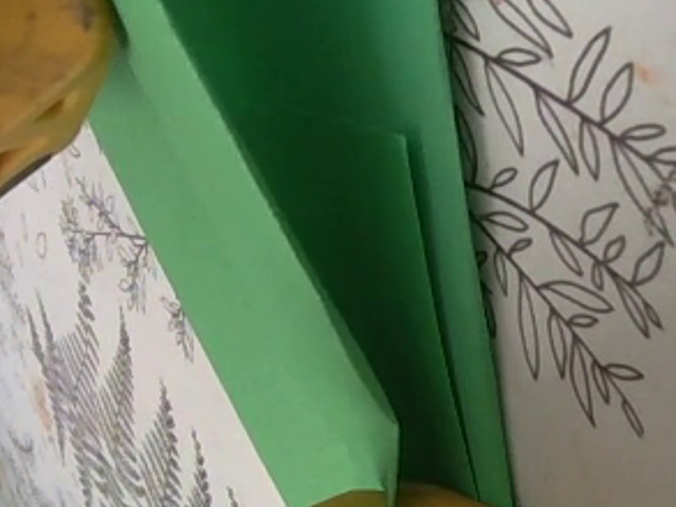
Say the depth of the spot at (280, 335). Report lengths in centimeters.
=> 10 cm
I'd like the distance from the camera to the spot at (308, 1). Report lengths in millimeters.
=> 81 mm
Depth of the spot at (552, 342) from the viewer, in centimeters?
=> 7 cm
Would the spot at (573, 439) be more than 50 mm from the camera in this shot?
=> Yep
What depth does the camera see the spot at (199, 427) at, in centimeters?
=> 15 cm
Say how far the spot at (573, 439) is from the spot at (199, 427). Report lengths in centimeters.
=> 9 cm
